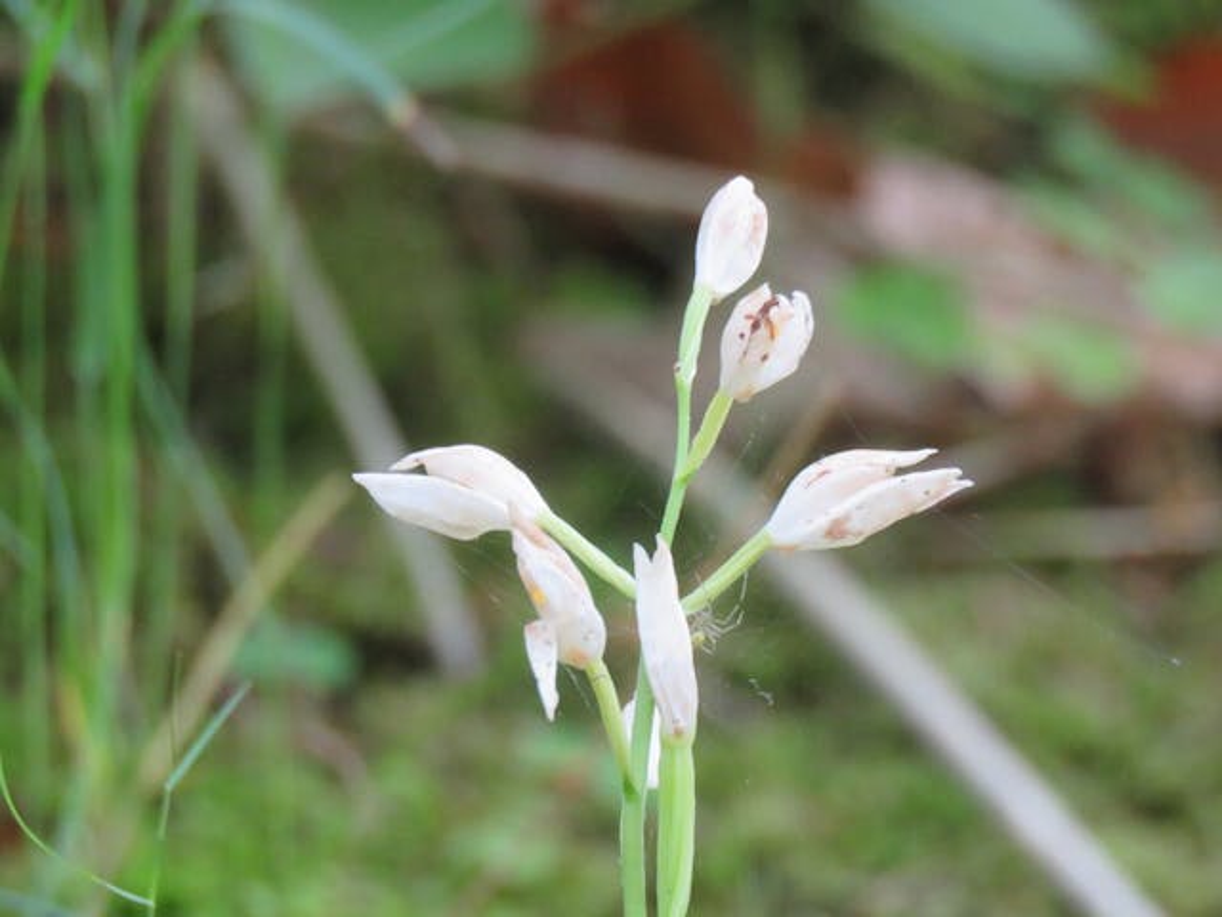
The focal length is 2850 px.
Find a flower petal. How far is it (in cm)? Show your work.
Position in the image: (665, 642)
Endpoints: (657, 539), (682, 740)
Apparent size = sqrt((682 - 657)**2 + (740 - 539)**2) = 203 px
Physical size ~ 1.9 cm
Distance = focal length * physical size / apparent size = 2850 * 1.9 / 203 = 26.7 cm
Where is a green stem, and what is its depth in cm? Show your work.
Position in the image: (684, 404)
Endpoints: (669, 543), (697, 287)
Apparent size = sqrt((697 - 669)**2 + (543 - 287)**2) = 258 px
Physical size ~ 2.5 cm
Distance = focal length * physical size / apparent size = 2850 * 2.5 / 258 = 27.6 cm
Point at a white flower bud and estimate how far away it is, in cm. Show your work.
Position in the image: (856, 497)
Endpoints: (766, 526), (957, 469)
Apparent size = sqrt((957 - 766)**2 + (526 - 469)**2) = 199 px
Physical size ~ 1.9 cm
Distance = focal length * physical size / apparent size = 2850 * 1.9 / 199 = 27.2 cm
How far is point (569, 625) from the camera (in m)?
0.27
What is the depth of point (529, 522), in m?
0.27
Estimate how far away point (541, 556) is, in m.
0.27
